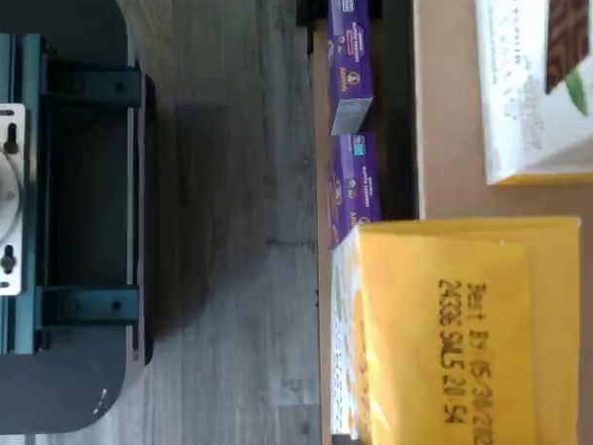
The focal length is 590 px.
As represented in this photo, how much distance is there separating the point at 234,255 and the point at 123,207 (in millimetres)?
345

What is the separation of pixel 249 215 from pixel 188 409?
33.1cm

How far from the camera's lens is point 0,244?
0.576 m

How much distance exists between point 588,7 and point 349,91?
1.873 ft

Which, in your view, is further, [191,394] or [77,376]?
[191,394]

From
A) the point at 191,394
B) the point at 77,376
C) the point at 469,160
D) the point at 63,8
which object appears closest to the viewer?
the point at 469,160

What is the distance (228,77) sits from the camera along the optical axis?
102.5cm

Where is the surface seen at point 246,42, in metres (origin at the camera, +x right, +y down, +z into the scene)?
(-0.086, -0.311, 1.033)

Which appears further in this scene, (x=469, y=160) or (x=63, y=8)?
(x=63, y=8)

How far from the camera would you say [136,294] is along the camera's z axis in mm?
626

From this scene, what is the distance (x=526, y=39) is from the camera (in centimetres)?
22.3

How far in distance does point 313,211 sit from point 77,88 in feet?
1.525

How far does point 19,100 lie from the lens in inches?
23.88

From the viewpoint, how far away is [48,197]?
24.55 inches

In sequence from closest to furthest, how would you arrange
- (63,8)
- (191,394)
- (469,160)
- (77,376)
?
(469,160)
(77,376)
(63,8)
(191,394)

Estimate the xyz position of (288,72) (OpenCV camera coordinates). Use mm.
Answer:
(-14, -260, 1031)

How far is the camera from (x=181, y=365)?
966mm

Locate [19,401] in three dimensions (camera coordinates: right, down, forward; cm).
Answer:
(-29.4, 18.9, 63.0)

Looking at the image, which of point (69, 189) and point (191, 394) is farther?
point (191, 394)

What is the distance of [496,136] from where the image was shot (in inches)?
10.24

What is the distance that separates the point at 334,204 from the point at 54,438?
588mm

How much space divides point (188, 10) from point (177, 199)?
33.0 cm

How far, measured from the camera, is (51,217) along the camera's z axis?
2.098ft
